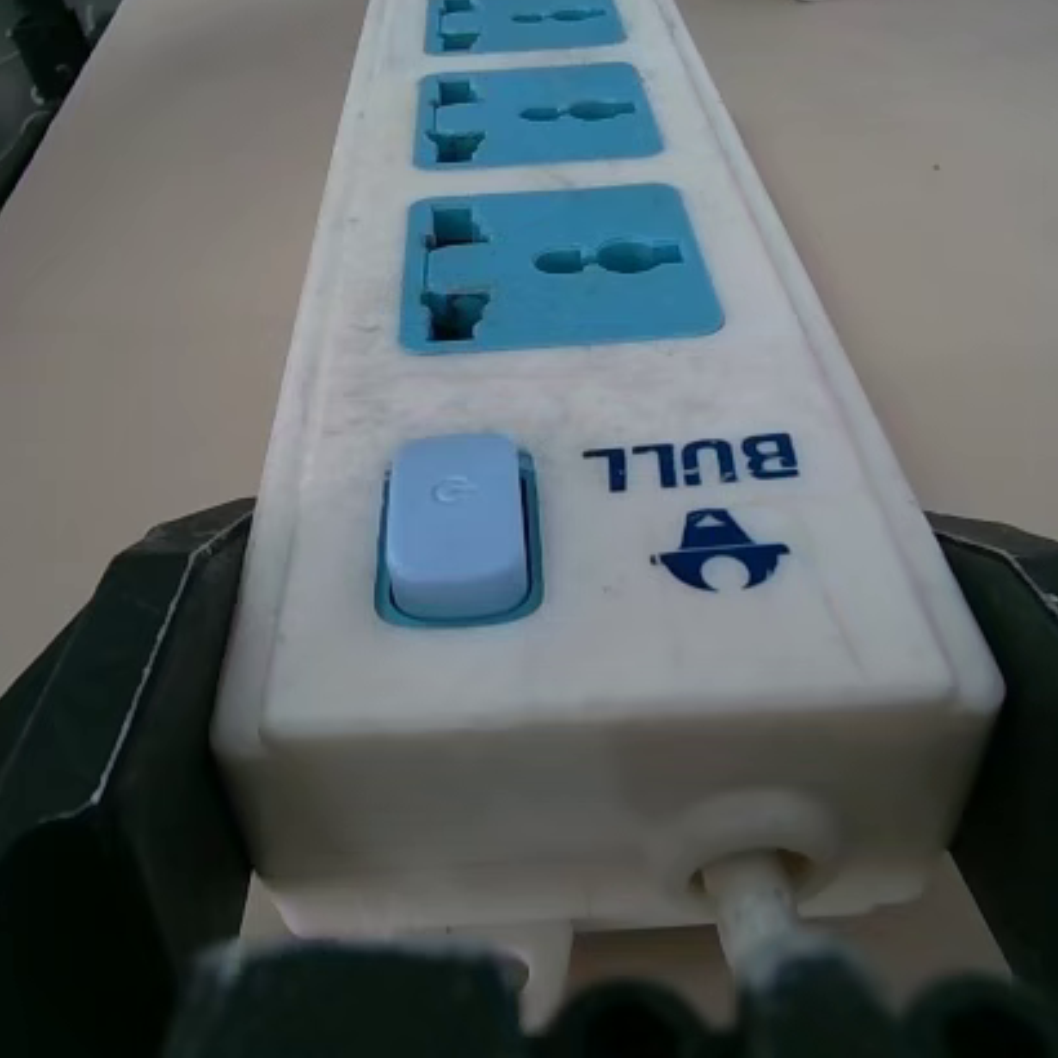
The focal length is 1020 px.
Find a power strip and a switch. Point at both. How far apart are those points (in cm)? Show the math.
Power strip: pixel (602, 612), depth: about 7.3 cm
Switch: pixel (452, 540), depth: about 7.5 cm
Difference across the image: about 1.2 cm
Depth difference = 7.5 - 7.3 = 0.2 cm
Total distance = sqrt(difference across the image^2 + depth difference^2) = sqrt(1.2^2 + 0.2^2) = 1.2 cm
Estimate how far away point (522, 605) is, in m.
0.074
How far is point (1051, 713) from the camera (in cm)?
6.7
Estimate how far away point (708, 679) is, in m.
0.068
